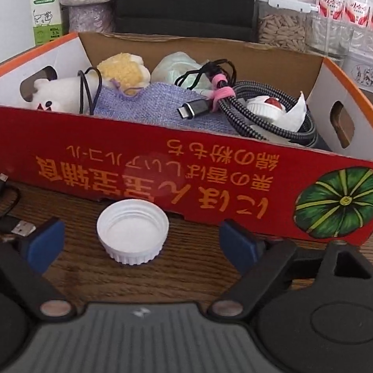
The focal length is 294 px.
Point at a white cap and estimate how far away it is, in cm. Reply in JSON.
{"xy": [133, 231], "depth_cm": 16.8}
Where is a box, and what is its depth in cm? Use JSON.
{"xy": [143, 168], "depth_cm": 17.1}
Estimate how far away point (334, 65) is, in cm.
26.0
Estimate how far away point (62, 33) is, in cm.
61.4
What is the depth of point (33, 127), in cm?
18.0
